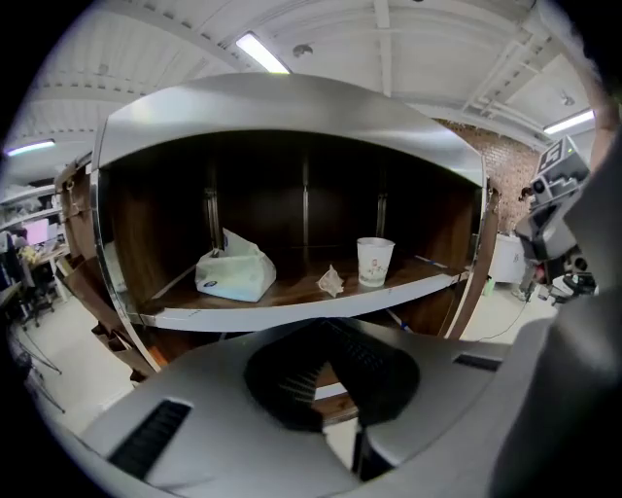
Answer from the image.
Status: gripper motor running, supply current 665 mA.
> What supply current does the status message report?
The status message reports a supply current of 665 mA.
> From where this photo was taken, how far away is the paper cup at (x=376, y=262), in m?
around 0.252 m
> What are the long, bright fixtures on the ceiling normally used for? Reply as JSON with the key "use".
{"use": "lighting the room"}
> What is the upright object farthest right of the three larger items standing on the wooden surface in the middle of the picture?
A white cup
> Quick one: depth of the shelf at (x=311, y=310), in m?
around 0.207 m
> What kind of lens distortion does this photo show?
Wide-angle fisheye distortion
> What is the depth value of the spot at (x=265, y=123), in m?
around 0.117 m
